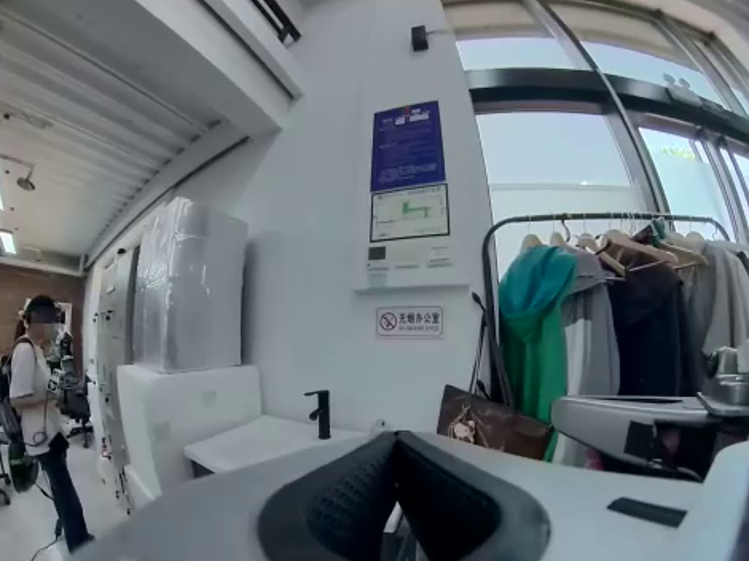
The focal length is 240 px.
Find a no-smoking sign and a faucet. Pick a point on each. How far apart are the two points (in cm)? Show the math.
No-smoking sign: at (394, 321), depth ~ 88.1 cm
Faucet: at (322, 415), depth ~ 80.9 cm
Offset across the image ~ 42.4 cm
Depth offset = 88.1 - 80.9 = 7.2 cm
Distance = sqrt(offset across the image**2 + depth offset**2) = sqrt(42.4**2 + 7.2**2) = 43.0 cm
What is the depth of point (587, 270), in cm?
47.1
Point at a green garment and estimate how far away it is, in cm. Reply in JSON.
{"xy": [536, 284], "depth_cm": 62.8}
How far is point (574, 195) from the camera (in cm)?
101.0
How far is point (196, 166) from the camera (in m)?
1.386
